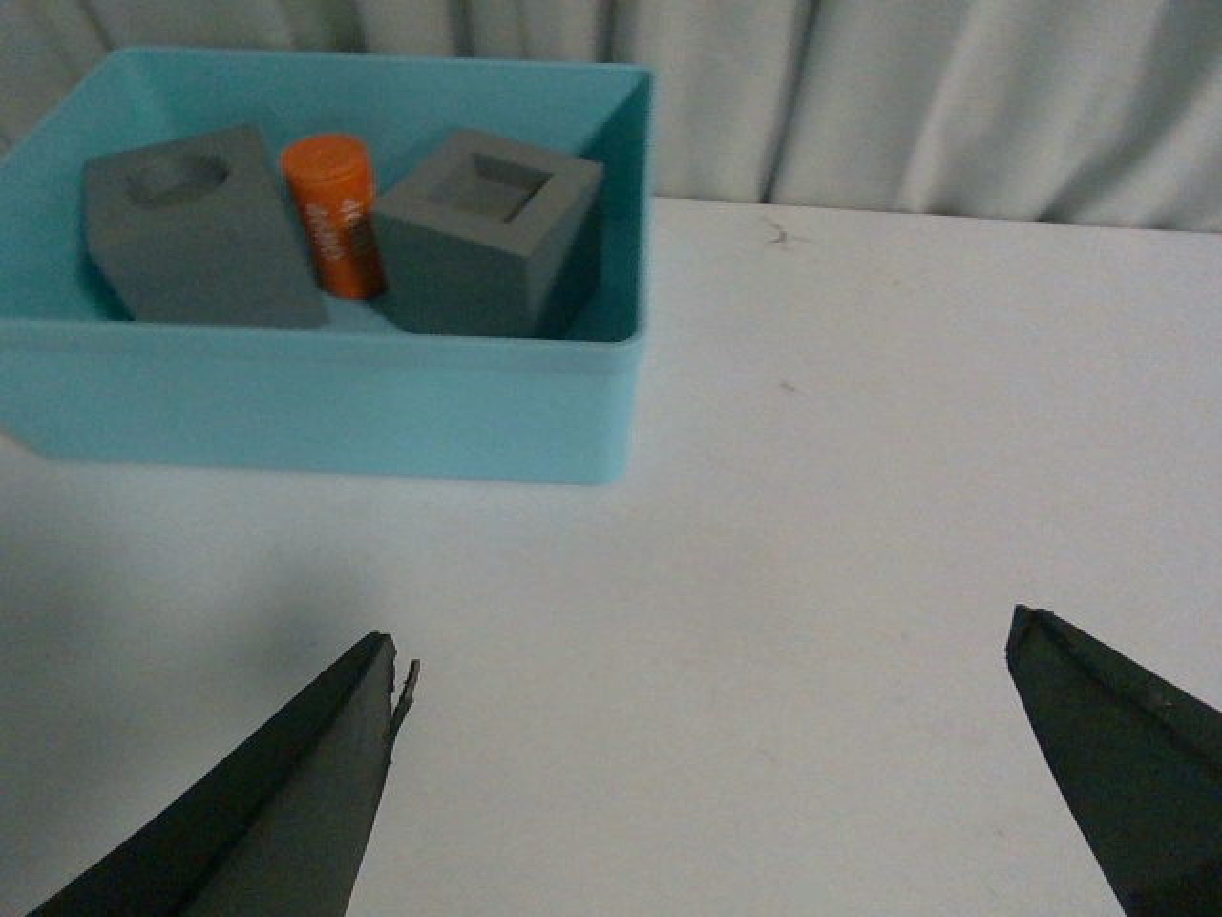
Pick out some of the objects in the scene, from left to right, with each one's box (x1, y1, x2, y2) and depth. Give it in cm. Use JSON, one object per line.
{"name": "white curtain", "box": [0, 0, 1222, 231], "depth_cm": 47.0}
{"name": "gray block", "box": [84, 124, 327, 327], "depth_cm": 36.4}
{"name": "orange pill bottle", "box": [279, 134, 386, 298], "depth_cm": 38.9}
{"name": "gray block", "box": [372, 130, 603, 338], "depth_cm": 36.2}

